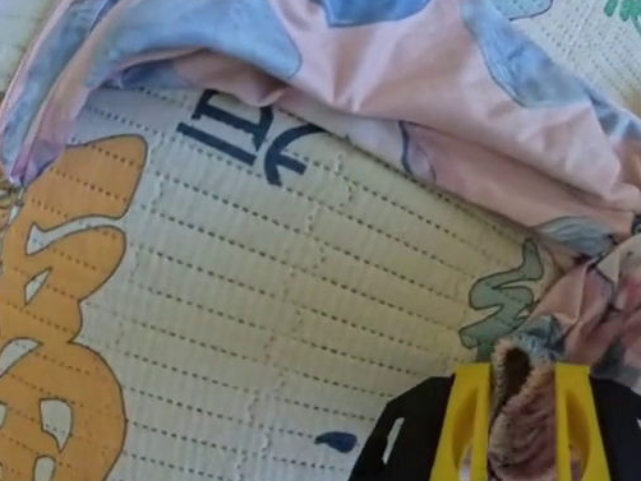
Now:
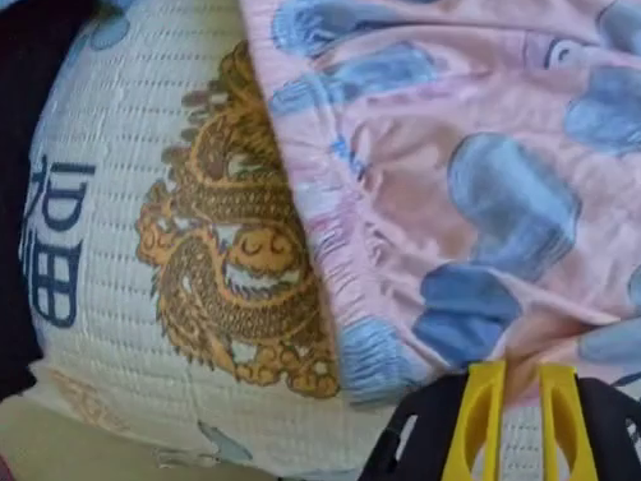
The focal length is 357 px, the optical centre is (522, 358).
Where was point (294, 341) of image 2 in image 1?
moved
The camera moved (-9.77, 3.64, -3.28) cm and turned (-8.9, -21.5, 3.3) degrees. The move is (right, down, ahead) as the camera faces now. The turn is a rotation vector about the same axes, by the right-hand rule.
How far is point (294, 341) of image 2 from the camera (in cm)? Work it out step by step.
Match in image 1: it moved, so can't triangulate
Estimated depth ≈ 12.0 cm
